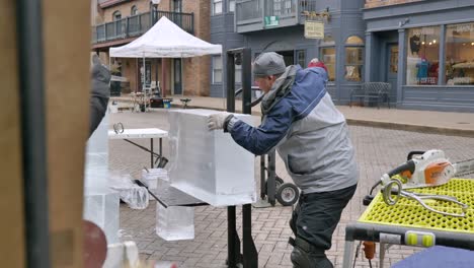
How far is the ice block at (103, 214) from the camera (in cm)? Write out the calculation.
Edges: (108, 191), (108, 243)
Physical span ≈ 32.7 cm
Span in the image = 243 - 191 = 52 px
Focal length ≈ 530 px
Distance = focal length * physical span / span in the image = 530 * 32.7 / 52 = 333.3 cm
